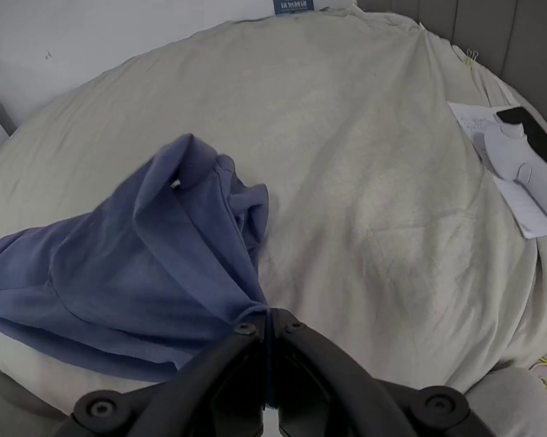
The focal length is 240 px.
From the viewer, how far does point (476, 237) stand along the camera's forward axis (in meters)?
0.15

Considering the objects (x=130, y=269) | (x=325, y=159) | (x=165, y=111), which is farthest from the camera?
(x=165, y=111)

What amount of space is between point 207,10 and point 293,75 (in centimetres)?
86.5

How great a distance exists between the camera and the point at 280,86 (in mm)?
310

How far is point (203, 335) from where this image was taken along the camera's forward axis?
0.449ft

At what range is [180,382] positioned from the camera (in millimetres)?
54

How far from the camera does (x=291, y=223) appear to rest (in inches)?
7.54

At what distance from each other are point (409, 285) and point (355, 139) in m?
0.16

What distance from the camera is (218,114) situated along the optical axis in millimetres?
297

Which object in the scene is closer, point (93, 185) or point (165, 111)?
point (93, 185)

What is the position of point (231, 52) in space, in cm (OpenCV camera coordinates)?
(-9.6, -37.5, 43.9)

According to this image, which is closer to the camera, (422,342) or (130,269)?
(422,342)

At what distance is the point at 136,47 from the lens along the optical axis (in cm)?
79.8

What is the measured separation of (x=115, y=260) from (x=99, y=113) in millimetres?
463

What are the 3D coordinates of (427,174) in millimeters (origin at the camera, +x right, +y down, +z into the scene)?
(149, -41, 194)

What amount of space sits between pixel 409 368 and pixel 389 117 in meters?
0.25

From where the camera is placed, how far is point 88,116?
41.7cm

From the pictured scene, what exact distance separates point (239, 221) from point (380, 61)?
36.6cm

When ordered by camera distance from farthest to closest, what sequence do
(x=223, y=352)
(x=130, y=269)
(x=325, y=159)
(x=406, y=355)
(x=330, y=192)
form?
(x=325, y=159) → (x=330, y=192) → (x=130, y=269) → (x=406, y=355) → (x=223, y=352)

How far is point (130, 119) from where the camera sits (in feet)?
1.13

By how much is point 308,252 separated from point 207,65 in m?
0.46

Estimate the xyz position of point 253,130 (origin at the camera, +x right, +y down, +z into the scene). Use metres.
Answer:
(-0.023, -0.105, 0.266)

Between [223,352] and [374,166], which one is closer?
[223,352]
